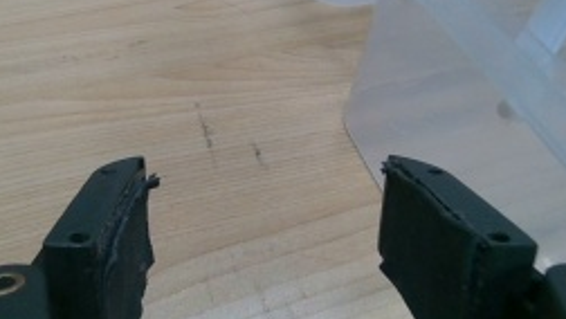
Does the camera see the spot at pixel (445, 257) at a greater distance than the spot at pixel (288, 64)? Reply YES or NO. NO
closer to camera: the spot at pixel (236, 102) or the spot at pixel (472, 55)? the spot at pixel (472, 55)
Let me know the depth of the spot at pixel (68, 32). (in meters) 0.268 m
